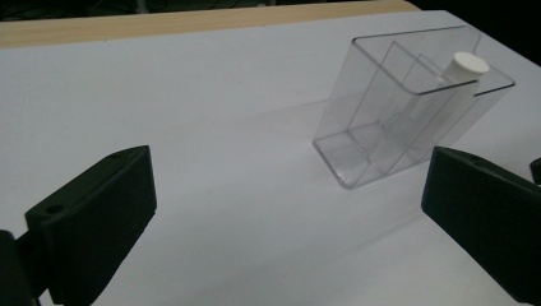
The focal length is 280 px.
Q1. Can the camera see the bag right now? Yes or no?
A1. No

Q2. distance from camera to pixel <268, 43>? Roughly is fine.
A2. Looks like 0.36 metres.

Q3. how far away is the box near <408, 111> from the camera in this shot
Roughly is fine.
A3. Depth: 0.17 metres.

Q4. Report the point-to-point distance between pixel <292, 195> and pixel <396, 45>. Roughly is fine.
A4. The distance is about 0.14 metres.

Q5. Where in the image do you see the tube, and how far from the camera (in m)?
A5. <461, 70>, 0.21 metres

